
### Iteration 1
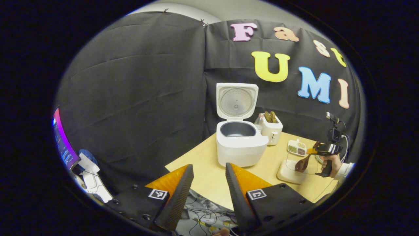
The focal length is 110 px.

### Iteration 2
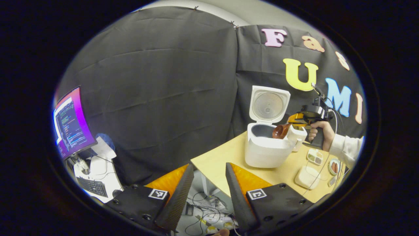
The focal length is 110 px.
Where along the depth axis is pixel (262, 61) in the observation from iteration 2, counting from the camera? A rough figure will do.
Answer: approx. 33 inches

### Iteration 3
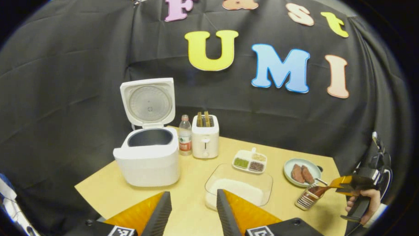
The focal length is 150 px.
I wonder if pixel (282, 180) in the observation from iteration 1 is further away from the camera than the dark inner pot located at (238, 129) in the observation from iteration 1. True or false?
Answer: false
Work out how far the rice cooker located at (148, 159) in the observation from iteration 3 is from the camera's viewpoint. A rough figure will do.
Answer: approx. 17 inches
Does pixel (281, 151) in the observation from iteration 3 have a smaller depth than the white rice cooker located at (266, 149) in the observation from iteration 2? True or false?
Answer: false
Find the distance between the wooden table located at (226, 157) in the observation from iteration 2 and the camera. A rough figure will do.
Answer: approx. 23 inches
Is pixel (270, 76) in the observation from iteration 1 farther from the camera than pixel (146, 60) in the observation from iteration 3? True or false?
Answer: false
